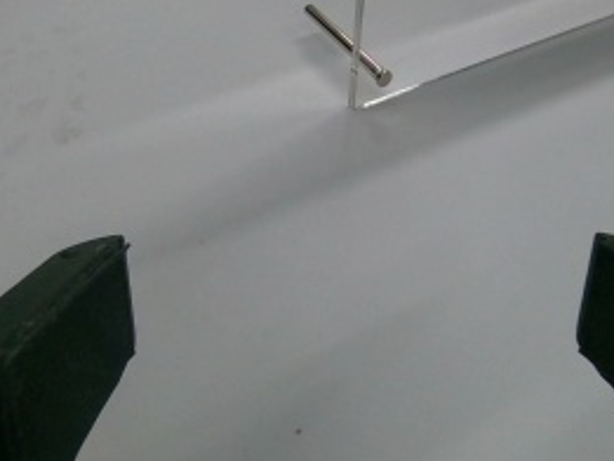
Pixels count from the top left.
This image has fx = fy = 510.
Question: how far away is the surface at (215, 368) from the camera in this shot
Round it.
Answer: 16 cm

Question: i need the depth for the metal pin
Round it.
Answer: 27 cm

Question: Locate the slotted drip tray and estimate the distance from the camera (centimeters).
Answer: No slotted drip tray in view, so I can't say.

